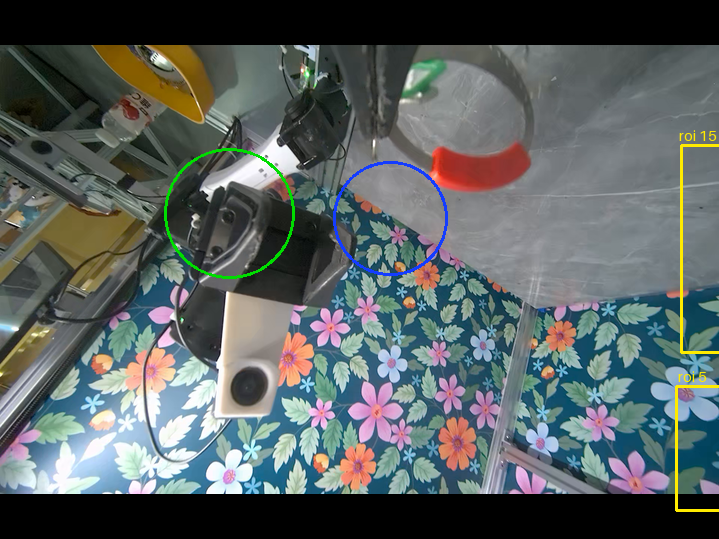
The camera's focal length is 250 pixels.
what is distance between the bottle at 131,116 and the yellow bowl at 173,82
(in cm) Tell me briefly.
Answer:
~14.7 centimeters
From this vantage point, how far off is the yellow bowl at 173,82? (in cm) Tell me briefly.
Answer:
Roughly 59.4 centimeters from the viewpoint.
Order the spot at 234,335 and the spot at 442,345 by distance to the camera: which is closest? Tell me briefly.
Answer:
The spot at 234,335, by the look of it.
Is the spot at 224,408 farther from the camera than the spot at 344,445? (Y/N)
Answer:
N
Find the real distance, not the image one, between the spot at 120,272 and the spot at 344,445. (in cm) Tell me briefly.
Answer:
roughly 61.8 centimeters
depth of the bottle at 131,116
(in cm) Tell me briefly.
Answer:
Estimated at 62.7 centimeters.
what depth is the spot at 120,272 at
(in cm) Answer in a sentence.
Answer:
That's 54.0 centimeters.
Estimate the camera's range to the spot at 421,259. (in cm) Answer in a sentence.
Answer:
The depth is 79.1 centimeters.
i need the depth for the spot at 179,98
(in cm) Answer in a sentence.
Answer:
It's 60.7 centimeters away.
